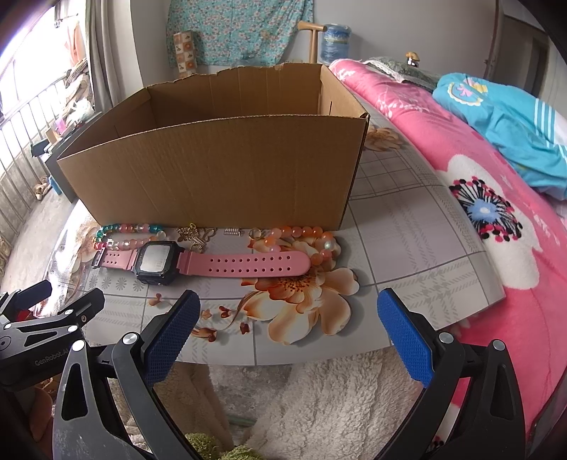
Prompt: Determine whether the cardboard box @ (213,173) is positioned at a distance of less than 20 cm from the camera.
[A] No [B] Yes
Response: [B]

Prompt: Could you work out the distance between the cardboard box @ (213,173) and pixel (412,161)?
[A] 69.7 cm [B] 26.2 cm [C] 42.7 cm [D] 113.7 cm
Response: [B]

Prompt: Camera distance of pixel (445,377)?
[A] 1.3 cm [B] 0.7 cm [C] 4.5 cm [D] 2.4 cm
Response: [C]

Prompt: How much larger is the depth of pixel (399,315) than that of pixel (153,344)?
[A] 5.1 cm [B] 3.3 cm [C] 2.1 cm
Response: [C]

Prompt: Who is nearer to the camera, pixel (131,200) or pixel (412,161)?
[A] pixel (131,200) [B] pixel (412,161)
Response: [A]

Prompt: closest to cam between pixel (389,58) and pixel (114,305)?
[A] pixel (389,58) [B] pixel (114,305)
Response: [B]

